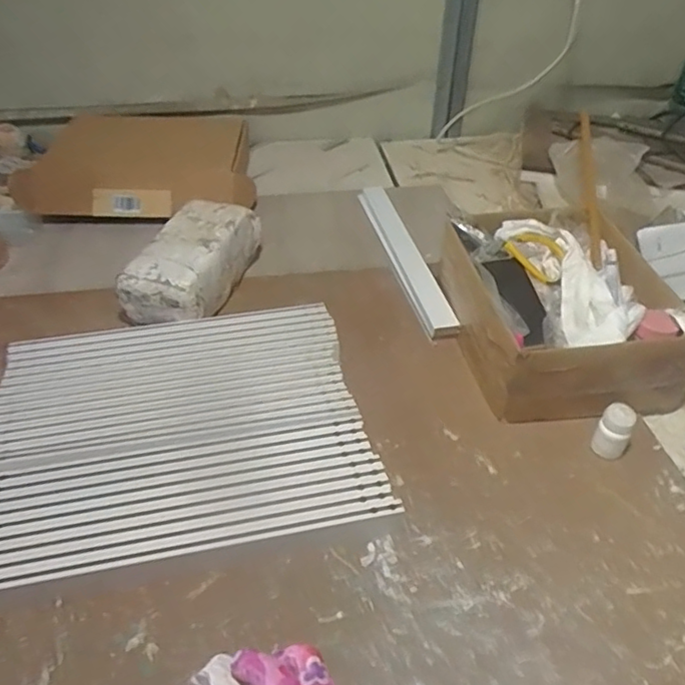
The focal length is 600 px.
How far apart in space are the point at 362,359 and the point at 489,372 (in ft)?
0.616

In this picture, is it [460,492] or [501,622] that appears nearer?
[501,622]

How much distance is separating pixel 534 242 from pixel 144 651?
70.5cm

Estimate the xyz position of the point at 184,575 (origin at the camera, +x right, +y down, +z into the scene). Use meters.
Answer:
(-0.161, 0.238, 0.614)

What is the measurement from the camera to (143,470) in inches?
26.42

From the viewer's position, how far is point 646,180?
1.223 m

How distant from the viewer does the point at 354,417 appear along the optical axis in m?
0.736

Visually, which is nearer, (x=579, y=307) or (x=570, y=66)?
(x=579, y=307)

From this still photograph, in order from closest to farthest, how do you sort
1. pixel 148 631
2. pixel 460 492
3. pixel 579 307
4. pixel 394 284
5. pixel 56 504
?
pixel 148 631 → pixel 56 504 → pixel 460 492 → pixel 579 307 → pixel 394 284

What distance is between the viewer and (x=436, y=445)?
0.752 metres

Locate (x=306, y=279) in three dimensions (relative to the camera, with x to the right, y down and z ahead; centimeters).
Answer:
(-6.2, -10.9, 104.5)

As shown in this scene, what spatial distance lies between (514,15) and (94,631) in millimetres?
1379

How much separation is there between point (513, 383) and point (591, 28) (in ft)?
3.544

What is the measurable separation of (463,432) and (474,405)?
1.87 inches

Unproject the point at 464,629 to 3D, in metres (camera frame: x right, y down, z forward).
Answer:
(0.117, 0.275, 0.576)

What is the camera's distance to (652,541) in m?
0.651

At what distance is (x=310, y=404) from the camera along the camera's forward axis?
75.4 cm

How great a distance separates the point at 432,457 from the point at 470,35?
1.034 metres

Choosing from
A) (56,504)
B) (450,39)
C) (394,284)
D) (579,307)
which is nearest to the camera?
(56,504)

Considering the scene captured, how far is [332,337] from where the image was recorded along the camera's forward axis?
0.859 metres

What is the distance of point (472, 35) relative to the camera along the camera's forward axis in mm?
1339

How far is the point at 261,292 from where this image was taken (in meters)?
1.017
